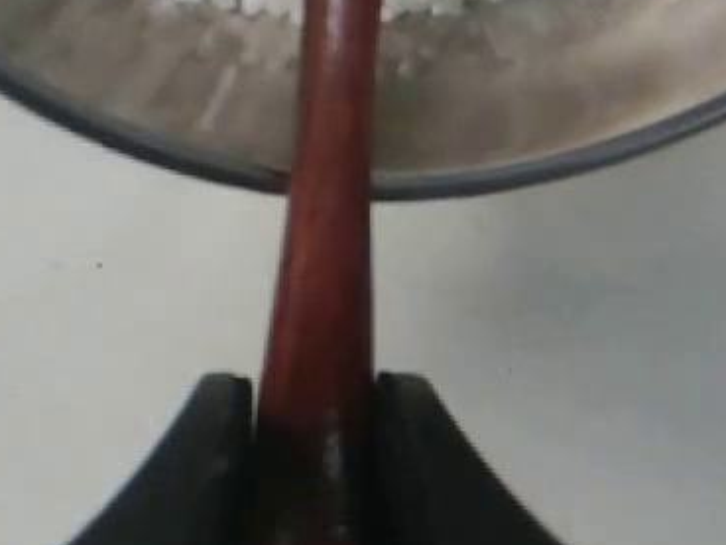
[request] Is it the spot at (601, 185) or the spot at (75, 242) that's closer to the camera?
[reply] The spot at (75, 242).
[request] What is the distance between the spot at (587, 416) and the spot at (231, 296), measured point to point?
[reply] 11.4 centimetres.
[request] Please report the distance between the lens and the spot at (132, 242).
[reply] 18.1 centimetres.
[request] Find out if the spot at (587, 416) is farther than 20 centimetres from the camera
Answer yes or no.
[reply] Yes.
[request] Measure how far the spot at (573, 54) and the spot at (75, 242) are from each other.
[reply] 9.9 centimetres.
